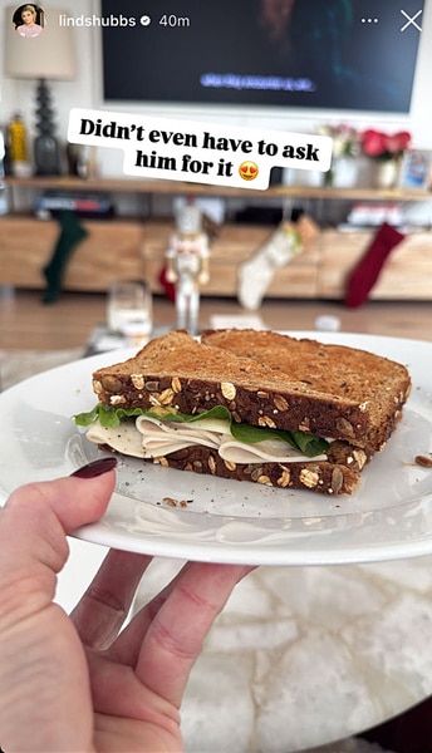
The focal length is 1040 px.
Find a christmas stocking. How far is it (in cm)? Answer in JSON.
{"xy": [62, 254], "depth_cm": 452.3}
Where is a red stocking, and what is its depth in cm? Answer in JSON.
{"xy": [371, 265], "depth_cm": 451.8}
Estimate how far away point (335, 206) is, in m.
5.055
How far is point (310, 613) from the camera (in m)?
1.762
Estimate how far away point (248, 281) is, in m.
4.526
